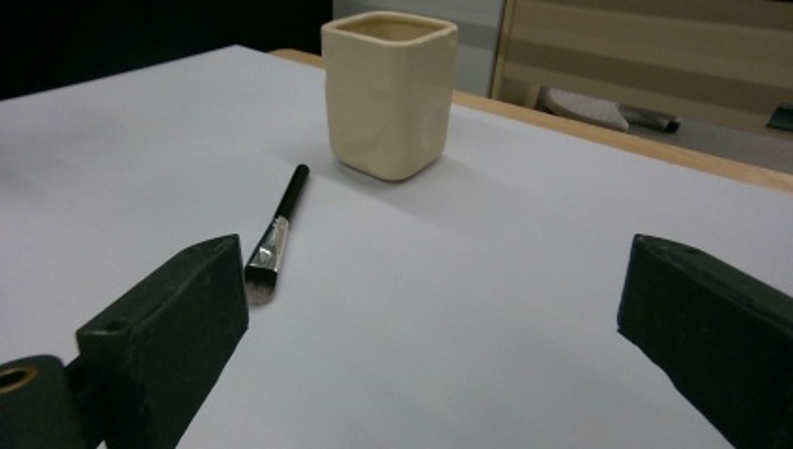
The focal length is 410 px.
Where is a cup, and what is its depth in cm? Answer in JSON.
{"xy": [389, 90], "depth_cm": 26.9}
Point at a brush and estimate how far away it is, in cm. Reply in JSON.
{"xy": [277, 234], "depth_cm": 25.7}
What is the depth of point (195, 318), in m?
0.071
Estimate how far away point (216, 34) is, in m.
1.241
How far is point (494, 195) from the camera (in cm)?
31.3
